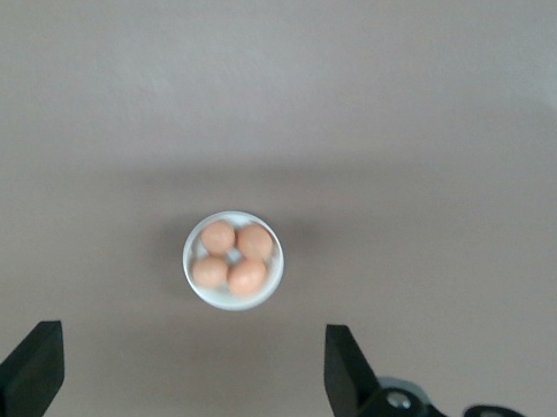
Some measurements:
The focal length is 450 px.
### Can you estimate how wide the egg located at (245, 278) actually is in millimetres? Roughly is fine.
46

